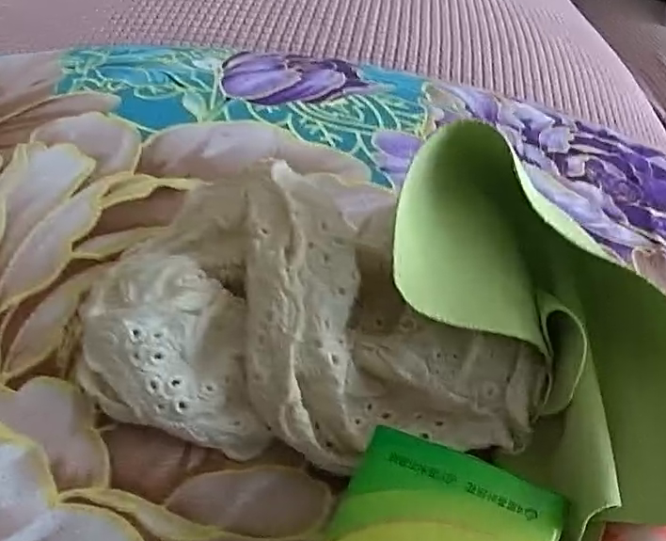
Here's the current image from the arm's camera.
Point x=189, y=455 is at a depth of fourteen centimetres.
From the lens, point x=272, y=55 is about thirty-one centimetres away.
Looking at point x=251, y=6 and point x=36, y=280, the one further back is point x=251, y=6.
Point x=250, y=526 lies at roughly thirteen centimetres from the camera.
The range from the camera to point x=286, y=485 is thirteen centimetres.
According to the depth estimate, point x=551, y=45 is forty centimetres from the camera.
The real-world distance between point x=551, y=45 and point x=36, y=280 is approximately thirty-eight centimetres.
